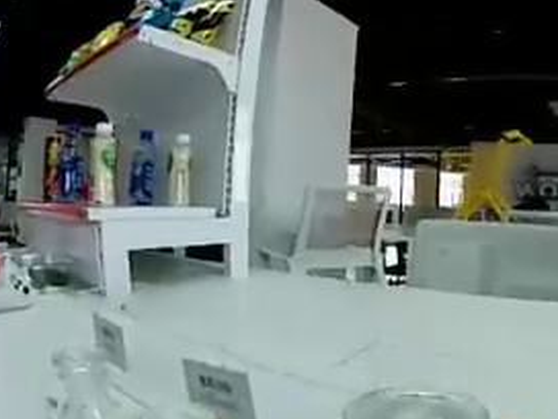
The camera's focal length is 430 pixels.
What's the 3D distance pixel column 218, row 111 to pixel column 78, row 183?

Approx. 16.1 inches.

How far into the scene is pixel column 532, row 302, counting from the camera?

Approx. 28.2 inches.

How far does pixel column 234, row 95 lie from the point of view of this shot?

Approx. 40.9 inches.

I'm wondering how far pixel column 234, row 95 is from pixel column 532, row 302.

Approx. 32.2 inches.

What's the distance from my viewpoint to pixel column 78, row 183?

Approx. 41.2 inches.

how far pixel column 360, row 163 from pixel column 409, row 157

Approx. 25.4 inches.

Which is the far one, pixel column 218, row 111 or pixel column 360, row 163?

Pixel column 360, row 163.

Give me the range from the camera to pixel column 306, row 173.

Approx. 126.5 inches.

